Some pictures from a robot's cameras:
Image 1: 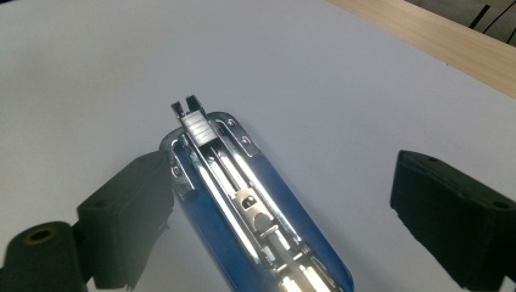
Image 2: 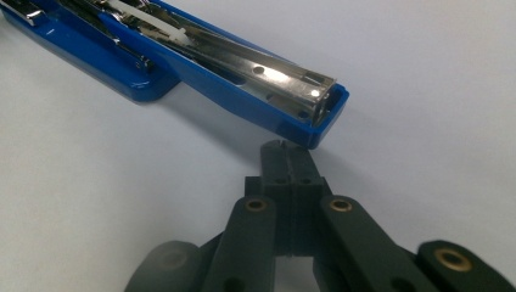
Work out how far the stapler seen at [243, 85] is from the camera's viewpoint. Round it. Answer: 10 centimetres
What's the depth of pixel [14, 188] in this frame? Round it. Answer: 11 centimetres
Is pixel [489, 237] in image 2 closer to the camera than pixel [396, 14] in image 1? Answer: yes
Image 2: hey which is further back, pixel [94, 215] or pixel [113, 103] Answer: pixel [113, 103]
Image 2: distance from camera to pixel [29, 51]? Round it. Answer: 15 centimetres
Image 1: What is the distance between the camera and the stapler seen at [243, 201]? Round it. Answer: 12 centimetres
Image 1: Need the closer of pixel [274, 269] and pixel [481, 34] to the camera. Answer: pixel [274, 269]
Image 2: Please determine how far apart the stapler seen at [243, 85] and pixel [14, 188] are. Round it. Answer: 10 centimetres
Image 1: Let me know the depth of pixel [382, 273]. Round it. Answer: 13 centimetres
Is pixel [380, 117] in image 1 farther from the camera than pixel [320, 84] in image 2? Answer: yes
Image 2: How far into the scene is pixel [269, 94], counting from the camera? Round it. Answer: 9 centimetres
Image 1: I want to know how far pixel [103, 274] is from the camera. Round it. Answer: 6 centimetres
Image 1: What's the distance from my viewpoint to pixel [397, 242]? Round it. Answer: 14 centimetres
